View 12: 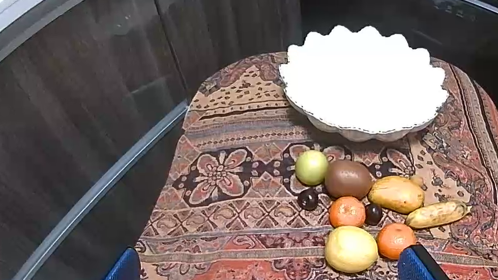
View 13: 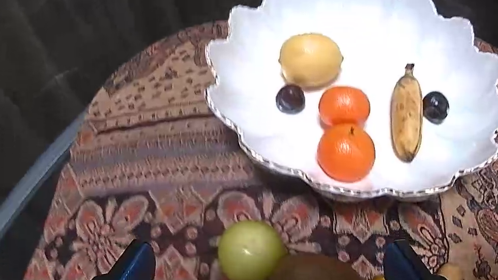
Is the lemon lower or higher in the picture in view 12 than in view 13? Lower.
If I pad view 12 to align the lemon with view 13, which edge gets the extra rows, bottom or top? Bottom.
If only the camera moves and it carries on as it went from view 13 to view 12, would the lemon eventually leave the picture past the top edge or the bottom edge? The bottom edge.
